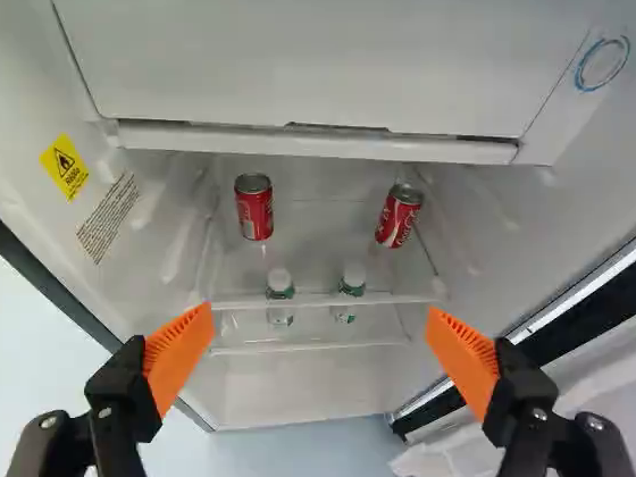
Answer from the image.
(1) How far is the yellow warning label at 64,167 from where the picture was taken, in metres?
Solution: Approximately 0.170 metres
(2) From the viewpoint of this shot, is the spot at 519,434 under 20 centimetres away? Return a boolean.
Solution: True
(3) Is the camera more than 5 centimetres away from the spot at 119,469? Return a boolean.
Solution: True
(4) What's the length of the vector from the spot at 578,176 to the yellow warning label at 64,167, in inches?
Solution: Approximately 15.5 inches
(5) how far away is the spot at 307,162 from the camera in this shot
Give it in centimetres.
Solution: Approximately 51.7 centimetres
